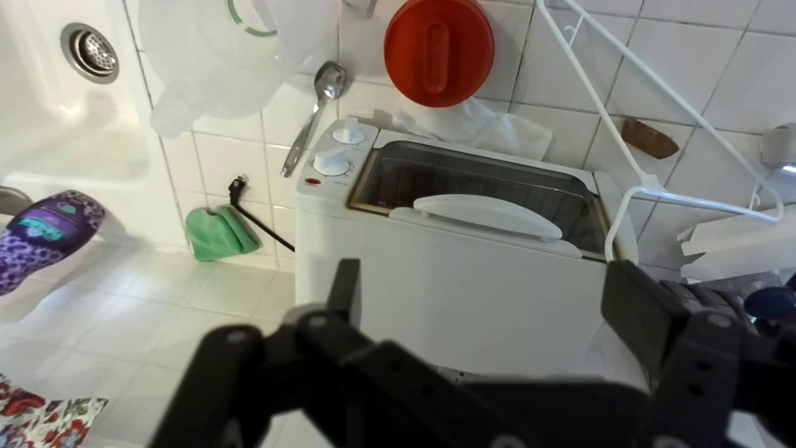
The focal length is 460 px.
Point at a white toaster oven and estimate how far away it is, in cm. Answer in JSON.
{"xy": [448, 274], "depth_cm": 48.9}
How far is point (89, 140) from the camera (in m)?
0.90
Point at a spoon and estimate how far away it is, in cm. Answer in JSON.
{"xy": [305, 133], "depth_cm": 64.4}
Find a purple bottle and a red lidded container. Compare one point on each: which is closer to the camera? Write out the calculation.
Purple bottle: at (53, 231), depth ~ 72.3 cm
Red lidded container: at (405, 62), depth ~ 50.2 cm
Depths: 50.2 < 72.3
Closer: red lidded container
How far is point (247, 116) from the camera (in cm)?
41.5
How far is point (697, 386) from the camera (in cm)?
8.6
